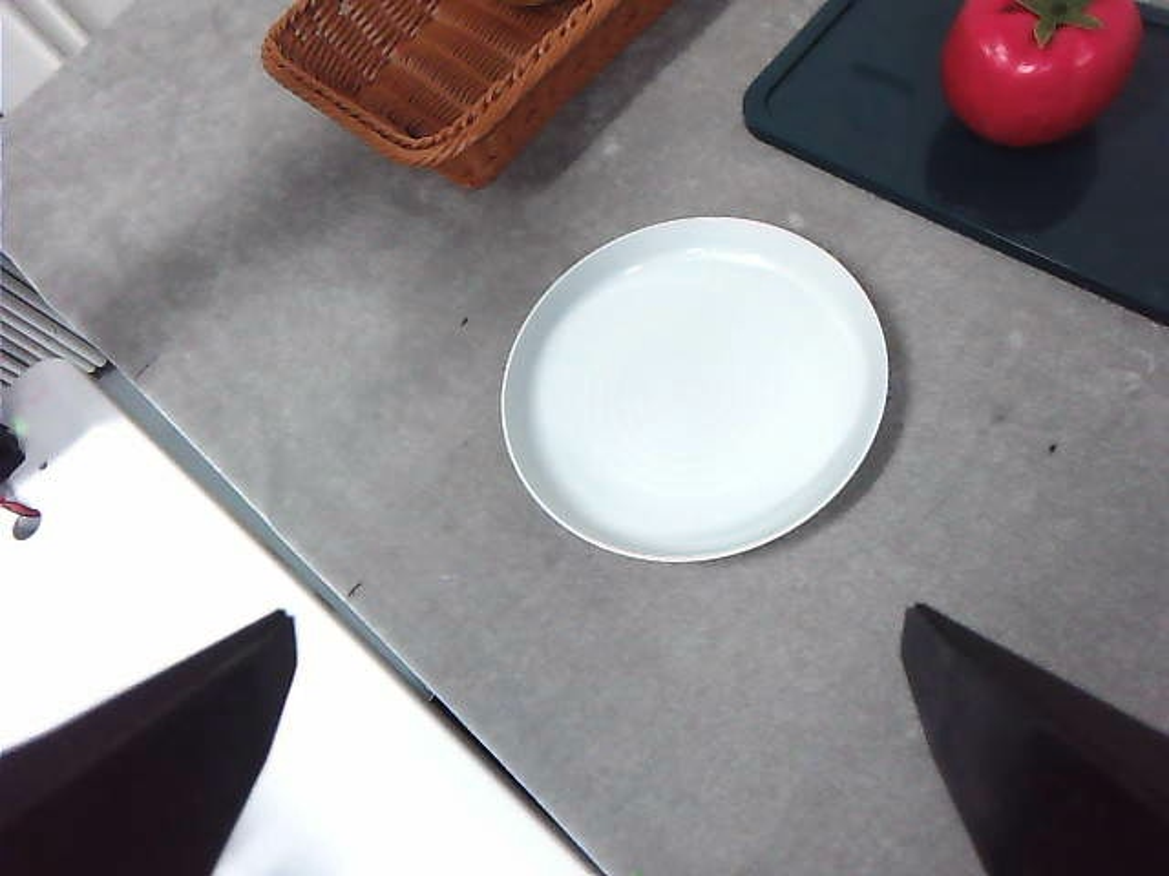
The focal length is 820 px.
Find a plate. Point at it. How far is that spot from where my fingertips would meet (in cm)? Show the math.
Where the fingertips would meet: pixel (605, 633), depth ≈ 12.3 cm
Plate: pixel (695, 387), depth ≈ 40.6 cm
Ahead = object depth − fingertip depth = 40.6 − 12.3 = 28.3 cm
Right of the fingertips ≈ 4.6 cm
Down from the fingertips ≈ -5.3 cm
Total distance = √(ahead² + right² + down²) = √(28.3² + 4.6² + (-5.3)²) = 29.2 cm
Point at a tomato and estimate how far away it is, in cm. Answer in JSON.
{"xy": [1040, 70], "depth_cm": 36.4}
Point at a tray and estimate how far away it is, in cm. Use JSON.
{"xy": [877, 110], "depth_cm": 44.7}
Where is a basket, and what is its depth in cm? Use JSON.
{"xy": [459, 62], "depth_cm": 54.7}
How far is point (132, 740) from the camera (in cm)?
8.6
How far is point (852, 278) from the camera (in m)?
0.391
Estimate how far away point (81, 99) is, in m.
0.654
